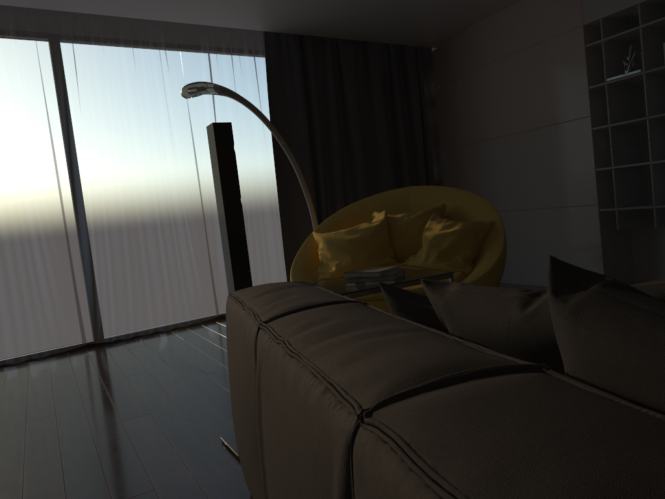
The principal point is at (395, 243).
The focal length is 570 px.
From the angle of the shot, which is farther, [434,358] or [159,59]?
[159,59]

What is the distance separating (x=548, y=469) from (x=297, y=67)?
17.3 feet

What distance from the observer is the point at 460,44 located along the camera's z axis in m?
5.74

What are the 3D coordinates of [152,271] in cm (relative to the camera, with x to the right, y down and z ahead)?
(-209, 24, 490)

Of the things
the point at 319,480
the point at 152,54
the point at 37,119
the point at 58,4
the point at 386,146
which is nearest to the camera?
the point at 319,480

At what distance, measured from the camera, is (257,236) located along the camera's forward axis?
17.9ft

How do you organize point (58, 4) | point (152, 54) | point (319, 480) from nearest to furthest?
point (319, 480)
point (58, 4)
point (152, 54)

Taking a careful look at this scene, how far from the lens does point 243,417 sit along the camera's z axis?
149 centimetres

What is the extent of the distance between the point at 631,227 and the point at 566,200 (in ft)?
1.86

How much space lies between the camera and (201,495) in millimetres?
1898

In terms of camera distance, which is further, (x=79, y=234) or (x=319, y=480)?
(x=79, y=234)

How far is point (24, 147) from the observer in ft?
14.1

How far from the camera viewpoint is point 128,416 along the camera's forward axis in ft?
9.17

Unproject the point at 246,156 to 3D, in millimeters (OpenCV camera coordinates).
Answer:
(-1412, -831, 5422)

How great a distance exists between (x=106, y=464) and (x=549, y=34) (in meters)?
4.32

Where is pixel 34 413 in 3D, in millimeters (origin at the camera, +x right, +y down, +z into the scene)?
(-1898, 892, 3005)

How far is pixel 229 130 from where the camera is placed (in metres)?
2.19

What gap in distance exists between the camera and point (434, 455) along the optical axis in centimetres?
53

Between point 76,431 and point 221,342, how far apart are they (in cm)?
163

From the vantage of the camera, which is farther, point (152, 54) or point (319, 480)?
point (152, 54)

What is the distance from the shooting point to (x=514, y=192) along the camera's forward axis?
17.4 feet

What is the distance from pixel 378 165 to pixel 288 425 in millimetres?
5110

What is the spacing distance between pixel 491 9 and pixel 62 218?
13.1 feet
